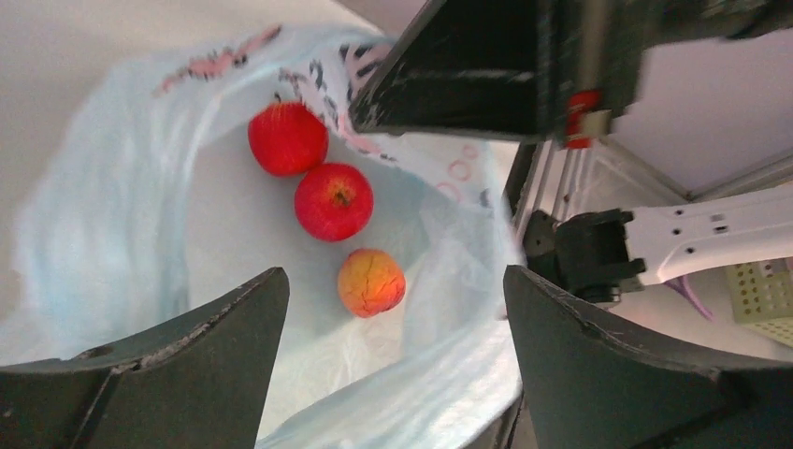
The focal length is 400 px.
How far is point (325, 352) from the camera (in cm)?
38.5
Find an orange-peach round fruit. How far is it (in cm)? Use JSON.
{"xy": [370, 275], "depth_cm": 37.1}
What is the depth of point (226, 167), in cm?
41.6
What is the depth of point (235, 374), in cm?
10.1
